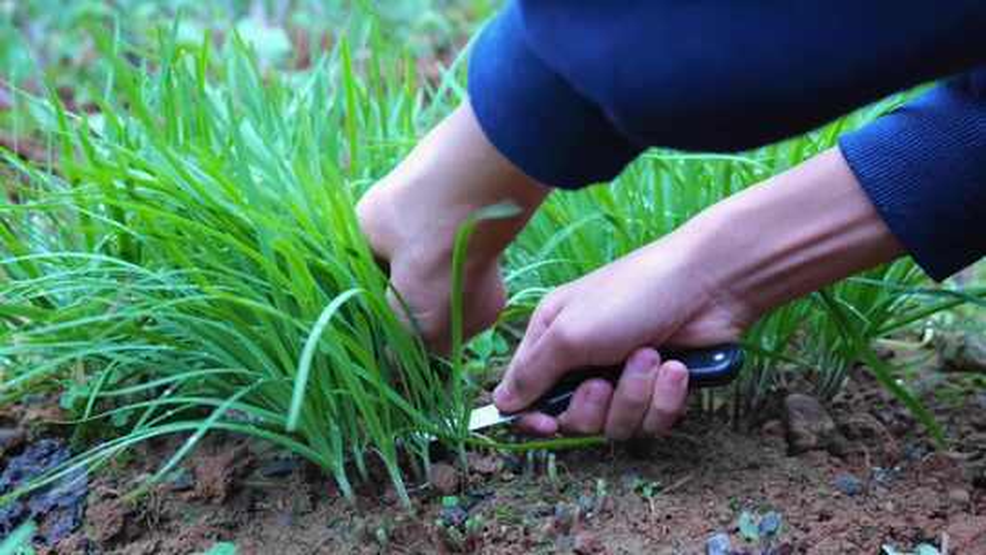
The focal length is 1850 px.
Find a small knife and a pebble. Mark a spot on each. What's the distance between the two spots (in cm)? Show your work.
Small knife: pixel (565, 389), depth ≈ 99.8 cm
Pebble: pixel (807, 424), depth ≈ 105.8 cm
Difference in the image plane ≈ 14.3 cm
Depth difference = 105.8 − 99.8 = 6.0 cm
Straight-line distance = √(difference in the image plane² + depth difference²) = √(14.3² + 6.0²) = 15.5 cm
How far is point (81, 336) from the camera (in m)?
1.018
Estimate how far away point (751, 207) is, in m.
0.987
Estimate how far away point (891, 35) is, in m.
0.733
